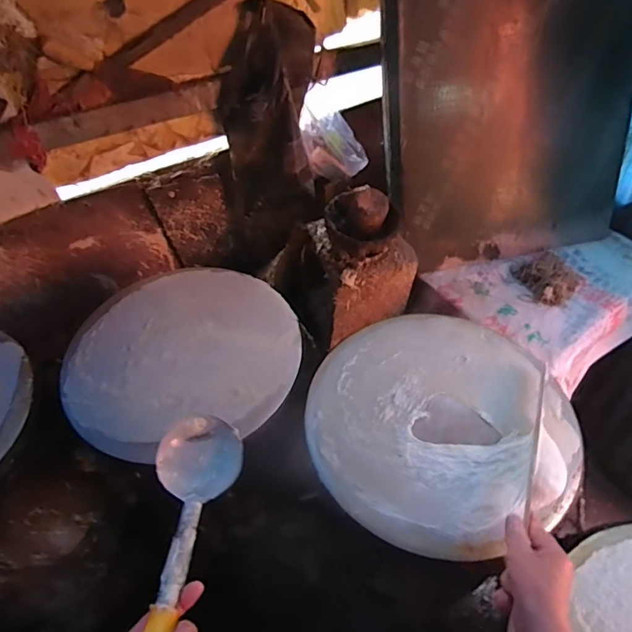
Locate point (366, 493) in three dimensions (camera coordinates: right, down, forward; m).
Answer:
(0.066, 0.231, 0.615)

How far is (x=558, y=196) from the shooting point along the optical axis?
1.038 m

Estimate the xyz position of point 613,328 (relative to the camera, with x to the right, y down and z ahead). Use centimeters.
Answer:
(61.5, 2.5, 97.9)

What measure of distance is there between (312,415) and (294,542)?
0.529 m

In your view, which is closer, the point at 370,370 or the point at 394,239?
the point at 370,370

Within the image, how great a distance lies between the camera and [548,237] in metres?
1.076

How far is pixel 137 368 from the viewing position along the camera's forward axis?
737mm

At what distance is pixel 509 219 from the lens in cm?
103.6

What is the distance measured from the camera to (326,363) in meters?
0.757

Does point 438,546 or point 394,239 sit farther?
point 394,239

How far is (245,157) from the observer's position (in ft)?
3.053

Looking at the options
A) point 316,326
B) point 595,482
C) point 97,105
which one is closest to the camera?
point 97,105

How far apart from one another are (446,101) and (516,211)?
295 millimetres

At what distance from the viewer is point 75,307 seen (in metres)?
1.083

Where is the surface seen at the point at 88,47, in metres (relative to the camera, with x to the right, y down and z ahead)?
(-0.366, -0.433, 0.763)

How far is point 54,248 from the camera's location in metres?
0.989

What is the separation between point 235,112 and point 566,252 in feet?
2.581

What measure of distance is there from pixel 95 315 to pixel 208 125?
1.402 ft

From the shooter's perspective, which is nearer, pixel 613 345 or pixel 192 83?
pixel 192 83

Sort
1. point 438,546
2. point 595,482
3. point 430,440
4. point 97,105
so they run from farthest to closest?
point 595,482 → point 97,105 → point 430,440 → point 438,546

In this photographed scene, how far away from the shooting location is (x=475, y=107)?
90.9 cm

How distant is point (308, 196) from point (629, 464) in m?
1.218

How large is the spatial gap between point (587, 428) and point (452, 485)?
1.090 metres
